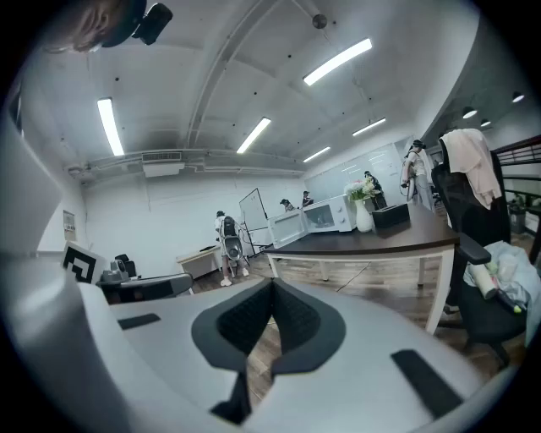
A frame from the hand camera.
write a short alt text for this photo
a fisheye view past a gripper of a bright room with a dark-topped table, a vase of flowers and a few people in the background.
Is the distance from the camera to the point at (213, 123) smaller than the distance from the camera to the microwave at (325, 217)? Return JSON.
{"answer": false}
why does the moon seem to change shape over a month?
as it orbits earth, we see different amounts of its sunlit half.
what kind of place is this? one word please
office
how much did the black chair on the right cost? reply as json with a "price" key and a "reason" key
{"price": null, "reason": "can't tell what the chair cost from a photo"}
